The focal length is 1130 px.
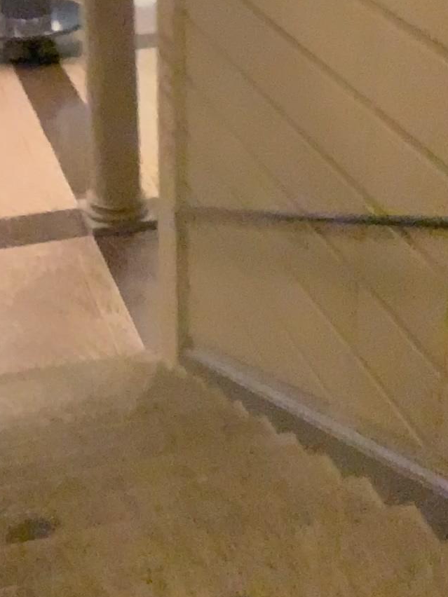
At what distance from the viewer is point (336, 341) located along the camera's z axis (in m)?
4.12

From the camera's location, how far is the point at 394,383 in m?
3.70

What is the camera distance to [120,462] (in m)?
4.47

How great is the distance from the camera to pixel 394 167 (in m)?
3.44

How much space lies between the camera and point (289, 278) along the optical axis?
14.6 feet

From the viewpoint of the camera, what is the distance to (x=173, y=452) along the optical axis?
4563mm

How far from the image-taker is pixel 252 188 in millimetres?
4701

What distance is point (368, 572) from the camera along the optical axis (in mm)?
3108
